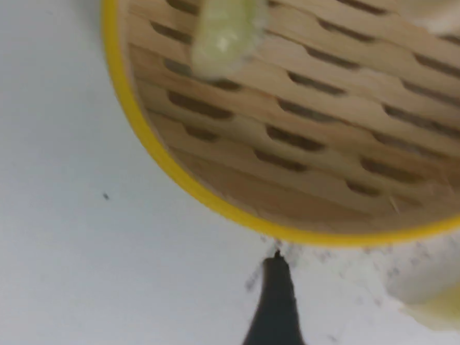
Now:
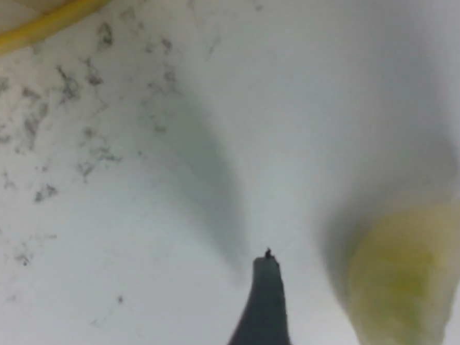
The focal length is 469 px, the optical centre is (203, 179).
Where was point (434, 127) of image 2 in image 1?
out of view
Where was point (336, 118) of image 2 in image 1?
out of view
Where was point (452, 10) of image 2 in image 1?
out of view
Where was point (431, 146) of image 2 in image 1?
out of view
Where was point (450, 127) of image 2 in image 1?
out of view
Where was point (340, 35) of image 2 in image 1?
out of view
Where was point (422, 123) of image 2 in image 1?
out of view
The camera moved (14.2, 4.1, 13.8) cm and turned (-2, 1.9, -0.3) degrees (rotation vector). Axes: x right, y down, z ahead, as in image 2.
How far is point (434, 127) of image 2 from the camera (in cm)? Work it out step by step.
Same point in image 1: out of view, so can't triangulate
Estimated depth ≈ 12.8 cm
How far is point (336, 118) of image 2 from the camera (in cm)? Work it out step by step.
Same point in image 1: out of view, so can't triangulate
Estimated depth ≈ 12.8 cm
